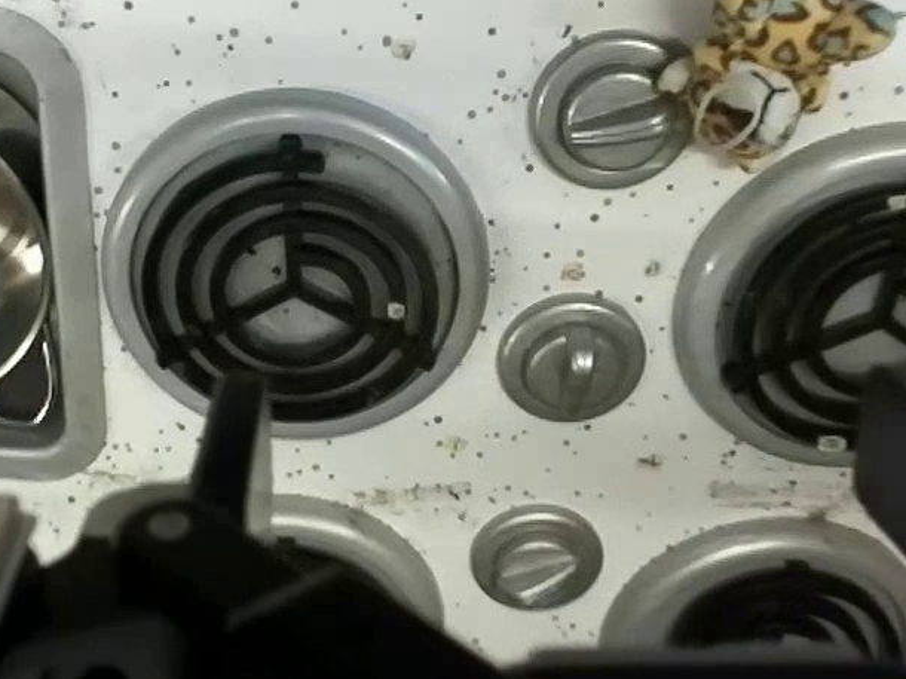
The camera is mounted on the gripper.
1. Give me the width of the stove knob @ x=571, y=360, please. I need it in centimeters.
5 centimeters
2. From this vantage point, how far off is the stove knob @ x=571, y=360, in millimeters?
396 millimeters
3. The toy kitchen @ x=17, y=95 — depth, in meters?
0.36 meters
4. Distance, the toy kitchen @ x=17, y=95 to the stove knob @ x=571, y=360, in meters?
0.21 meters
